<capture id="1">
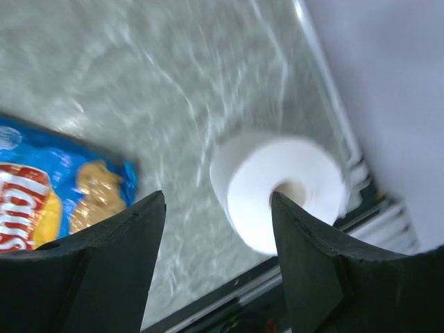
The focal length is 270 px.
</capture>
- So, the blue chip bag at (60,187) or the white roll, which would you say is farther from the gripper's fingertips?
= blue chip bag
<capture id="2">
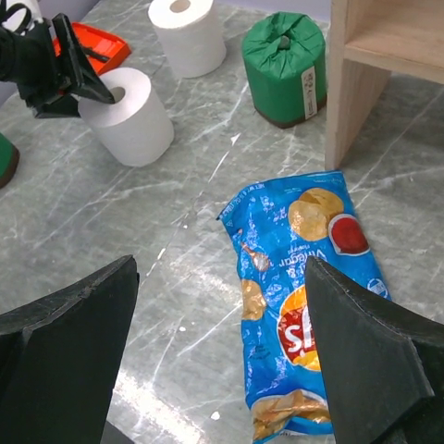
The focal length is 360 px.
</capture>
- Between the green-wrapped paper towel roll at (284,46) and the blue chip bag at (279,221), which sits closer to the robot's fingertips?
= blue chip bag
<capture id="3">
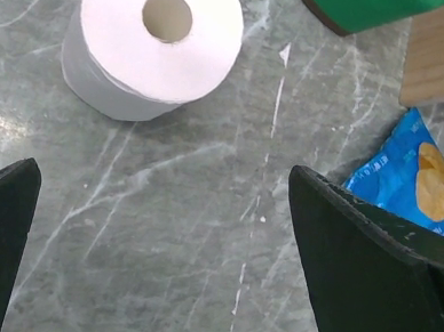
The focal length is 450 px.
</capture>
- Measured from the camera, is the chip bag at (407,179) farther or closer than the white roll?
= farther
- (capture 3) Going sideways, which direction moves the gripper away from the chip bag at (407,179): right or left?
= left
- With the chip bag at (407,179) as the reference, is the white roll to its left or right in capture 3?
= left
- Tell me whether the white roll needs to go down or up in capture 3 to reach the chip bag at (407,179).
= down
